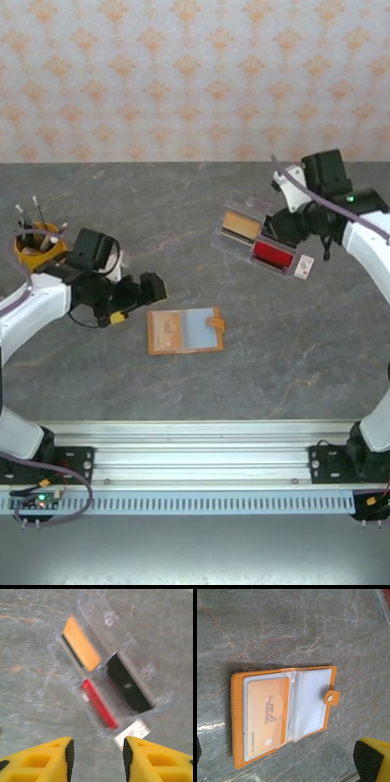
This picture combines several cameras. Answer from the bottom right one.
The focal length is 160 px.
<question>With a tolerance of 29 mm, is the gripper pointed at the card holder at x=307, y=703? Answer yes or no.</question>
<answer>no</answer>
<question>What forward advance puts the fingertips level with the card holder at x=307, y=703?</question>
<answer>10.9 cm</answer>
